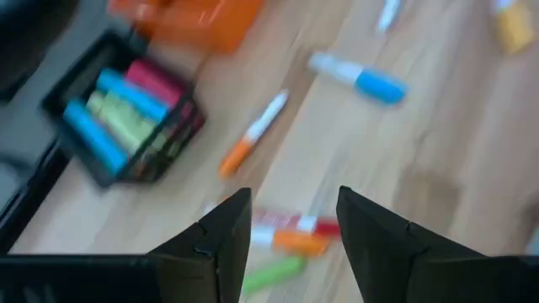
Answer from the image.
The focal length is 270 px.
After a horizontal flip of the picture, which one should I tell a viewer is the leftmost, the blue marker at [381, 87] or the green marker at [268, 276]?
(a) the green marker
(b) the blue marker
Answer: b
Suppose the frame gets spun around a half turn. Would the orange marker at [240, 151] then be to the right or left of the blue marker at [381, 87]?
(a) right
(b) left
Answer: a
